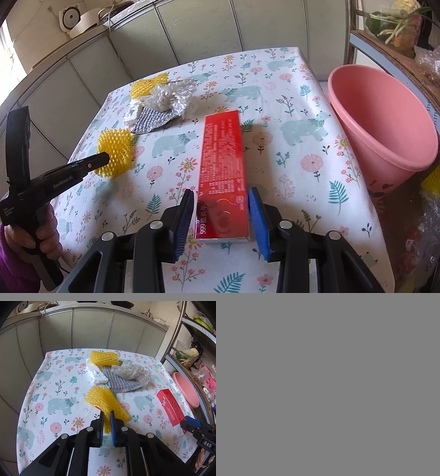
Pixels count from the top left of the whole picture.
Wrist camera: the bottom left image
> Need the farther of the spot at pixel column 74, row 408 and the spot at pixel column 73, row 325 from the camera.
spot at pixel column 73, row 325
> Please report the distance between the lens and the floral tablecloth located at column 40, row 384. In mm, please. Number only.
160
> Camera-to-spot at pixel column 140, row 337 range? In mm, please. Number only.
786
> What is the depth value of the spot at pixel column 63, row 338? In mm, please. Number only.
636
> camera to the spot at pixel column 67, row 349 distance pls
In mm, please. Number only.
755
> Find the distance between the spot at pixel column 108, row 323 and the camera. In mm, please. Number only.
624
